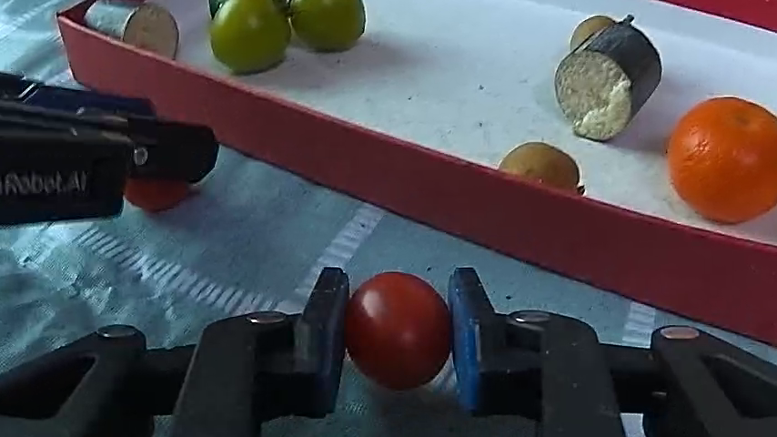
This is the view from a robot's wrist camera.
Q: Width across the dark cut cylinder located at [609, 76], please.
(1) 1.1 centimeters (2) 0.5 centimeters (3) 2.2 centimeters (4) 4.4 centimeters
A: 4
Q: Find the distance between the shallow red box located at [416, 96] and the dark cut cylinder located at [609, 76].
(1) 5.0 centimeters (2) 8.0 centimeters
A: 2
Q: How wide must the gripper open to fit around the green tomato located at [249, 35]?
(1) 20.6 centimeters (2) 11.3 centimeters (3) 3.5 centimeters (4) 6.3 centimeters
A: 3
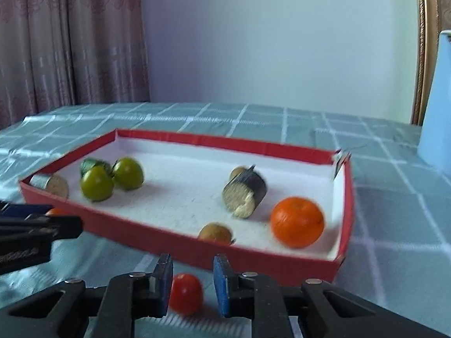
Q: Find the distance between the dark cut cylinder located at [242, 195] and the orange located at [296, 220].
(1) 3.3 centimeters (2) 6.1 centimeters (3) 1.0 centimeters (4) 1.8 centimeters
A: 2
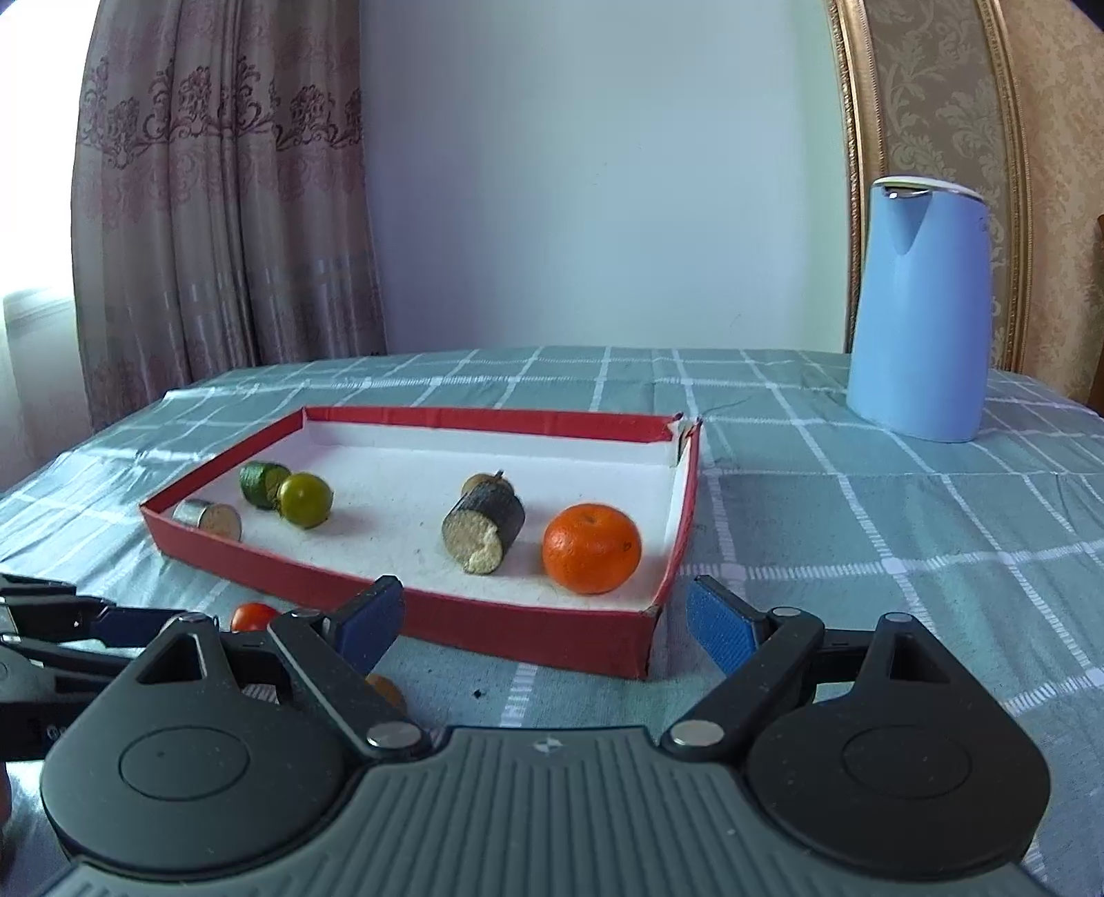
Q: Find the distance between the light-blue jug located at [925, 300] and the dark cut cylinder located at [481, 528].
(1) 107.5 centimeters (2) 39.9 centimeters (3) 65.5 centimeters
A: 2
